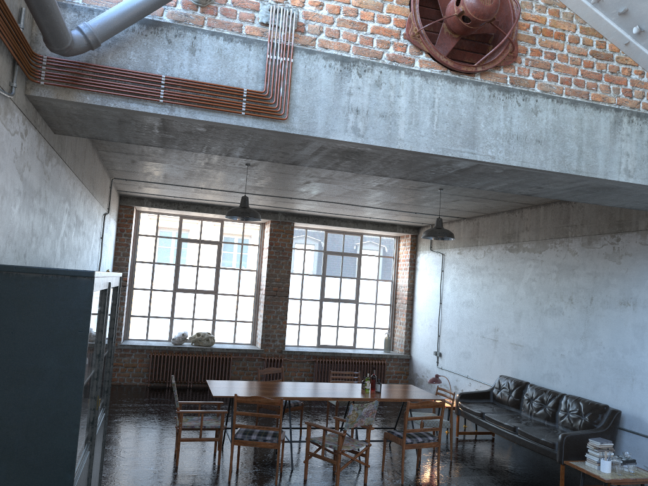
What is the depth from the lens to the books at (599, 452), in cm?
651.1
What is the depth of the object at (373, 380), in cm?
791.3
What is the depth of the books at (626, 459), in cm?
651.6
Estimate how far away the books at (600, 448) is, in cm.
650.7
